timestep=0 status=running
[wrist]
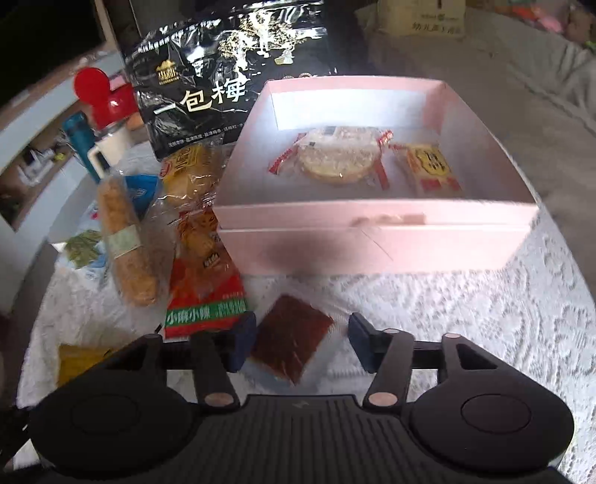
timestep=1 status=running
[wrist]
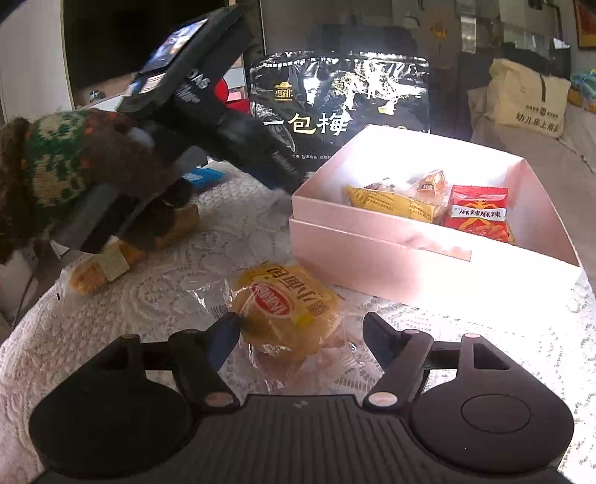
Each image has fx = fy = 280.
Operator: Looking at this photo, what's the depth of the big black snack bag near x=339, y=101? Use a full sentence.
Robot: The big black snack bag near x=339, y=101 appears at a camera distance of 0.31 m.
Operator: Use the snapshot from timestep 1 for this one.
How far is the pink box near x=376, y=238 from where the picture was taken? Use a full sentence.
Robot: The distance between the lens and the pink box near x=376, y=238 is 0.16 m.
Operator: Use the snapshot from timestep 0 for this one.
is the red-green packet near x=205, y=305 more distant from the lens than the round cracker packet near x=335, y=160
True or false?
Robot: False.
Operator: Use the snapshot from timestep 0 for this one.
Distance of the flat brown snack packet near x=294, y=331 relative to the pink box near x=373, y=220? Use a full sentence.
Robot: The flat brown snack packet near x=294, y=331 lies at a distance from the pink box near x=373, y=220 of about 0.08 m.
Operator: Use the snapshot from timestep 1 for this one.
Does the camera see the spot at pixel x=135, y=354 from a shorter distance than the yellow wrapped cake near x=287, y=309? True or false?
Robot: True.
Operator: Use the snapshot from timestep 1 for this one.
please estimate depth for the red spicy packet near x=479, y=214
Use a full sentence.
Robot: The distance from the camera to the red spicy packet near x=479, y=214 is 0.20 m.
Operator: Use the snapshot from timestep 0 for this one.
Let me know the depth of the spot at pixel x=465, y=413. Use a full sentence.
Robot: The camera sees the spot at pixel x=465, y=413 at a depth of 0.05 m.
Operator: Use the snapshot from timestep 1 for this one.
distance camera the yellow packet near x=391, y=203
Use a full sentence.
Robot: The distance between the camera and the yellow packet near x=391, y=203 comes out to 0.21 m.
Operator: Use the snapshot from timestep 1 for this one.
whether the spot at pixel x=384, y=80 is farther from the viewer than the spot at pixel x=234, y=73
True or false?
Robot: False.
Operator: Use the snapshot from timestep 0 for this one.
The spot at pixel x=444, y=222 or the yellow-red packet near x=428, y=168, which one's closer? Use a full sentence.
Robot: Between the yellow-red packet near x=428, y=168 and the spot at pixel x=444, y=222, the one that comes first in depth is the spot at pixel x=444, y=222.
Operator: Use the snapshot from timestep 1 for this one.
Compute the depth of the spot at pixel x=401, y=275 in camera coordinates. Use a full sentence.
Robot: The distance from the camera to the spot at pixel x=401, y=275 is 0.17 m.
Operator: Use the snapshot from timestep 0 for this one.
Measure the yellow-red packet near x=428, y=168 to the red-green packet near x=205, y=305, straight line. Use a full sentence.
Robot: Between the yellow-red packet near x=428, y=168 and the red-green packet near x=205, y=305, the distance is 0.20 m.
